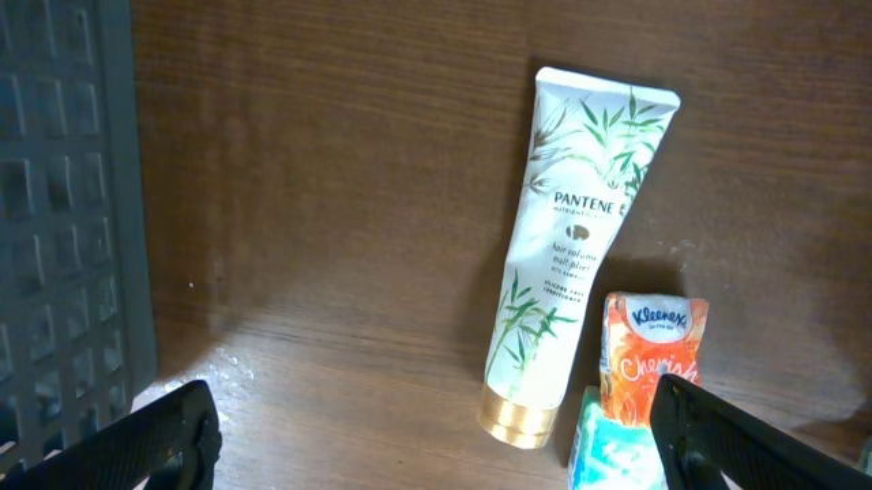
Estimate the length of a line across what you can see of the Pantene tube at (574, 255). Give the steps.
Physical span ≈ 21.4 cm
Endpoints: (537, 446), (609, 80)
Span in the image = √((609 − 537)² + (446 − 80)²) = 373 px
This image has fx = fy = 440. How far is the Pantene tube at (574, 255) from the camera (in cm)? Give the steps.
Depth = focal length × physical span / span in the image = 440 × 21.4 / 373 = 25.2 cm
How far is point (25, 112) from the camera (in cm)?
20.1
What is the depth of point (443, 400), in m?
0.312
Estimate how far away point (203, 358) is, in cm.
32.8
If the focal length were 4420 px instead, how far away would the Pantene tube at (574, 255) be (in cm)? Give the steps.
Depth = focal length × physical span / span in the image = 4420 × 21.4 / 373 = 253.6 cm
